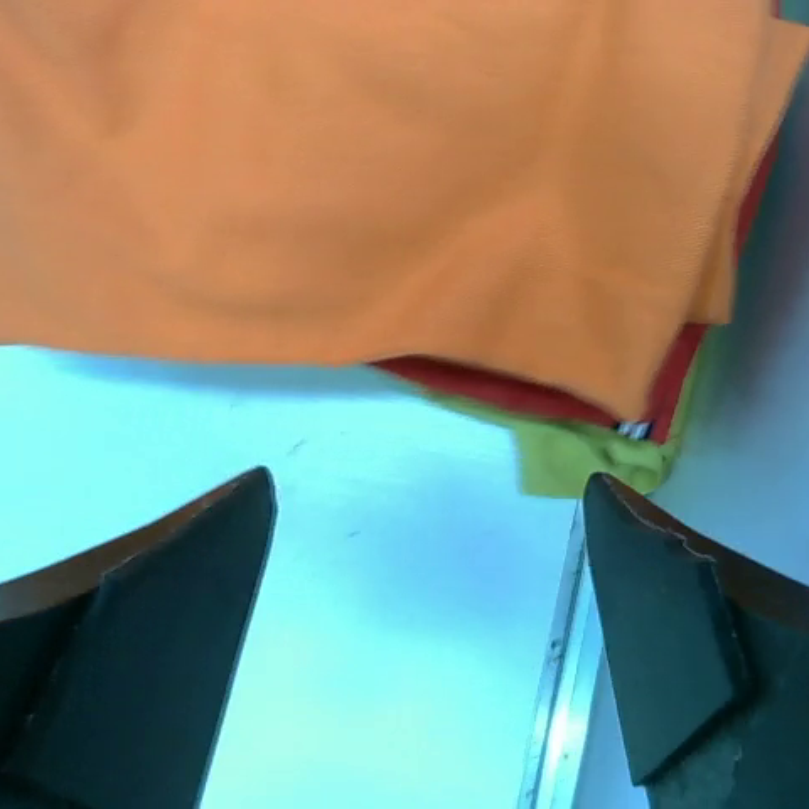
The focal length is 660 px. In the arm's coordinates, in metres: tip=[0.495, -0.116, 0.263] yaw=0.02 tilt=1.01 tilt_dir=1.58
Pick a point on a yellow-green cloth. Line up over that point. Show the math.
Yellow-green cloth: pixel (562, 454)
Spot straight below the gripper: (433, 492)
Error right in the image ≈ 0.072 m
Error up in the image ≈ 0.023 m
Image right, in the arm's axes = (cos(yaw), sin(yaw)) = (cos(0.02), sin(0.02)) = (1.000, 0.020)
Image up, in the arm's axes = (-sin(yaw), cos(yaw)) = (-0.020, 1.000)
Move = error right × image right + error up × image up = 0.072 × (1.000, 0.020) + 0.023 × (-0.020, 1.000) = (0.072, 0.024) m
New position = tip + move = (0.495, -0.116) + (0.072, 0.024) = (0.567, -0.092) m
Length of the move = √(0.072² + 0.024²) = 0.076 m
Lined up to begin with (within 0.02 m)? 0.076 ≥ 0.02, so no
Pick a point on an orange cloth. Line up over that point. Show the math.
Orange cloth: pixel (491, 184)
Spot straight below the gripper: (433, 492)
Error right in the image ≈ 0.022 m
Error up in the image ≈ 0.121 m
Image right, in the arm's axes = (cos(yaw), sin(yaw)) = (cos(0.02), sin(0.02)) = (1.000, 0.020)
Image up, in the arm's axes = (-sin(yaw), cos(yaw)) = (-0.020, 1.000)
Move = error right × image right + error up × image up = 0.022 × (1.000, 0.020) + 0.121 × (-0.020, 1.000) = (0.020, 0.121) m
New position = tip + move = (0.495, -0.116) + (0.020, 0.121) = (0.515, 0.005) m
Length of the move = √(0.020² + 0.121²) = 0.123 m
Lined up to begin with (within 0.02 m)? 0.123 ≥ 0.02, so no
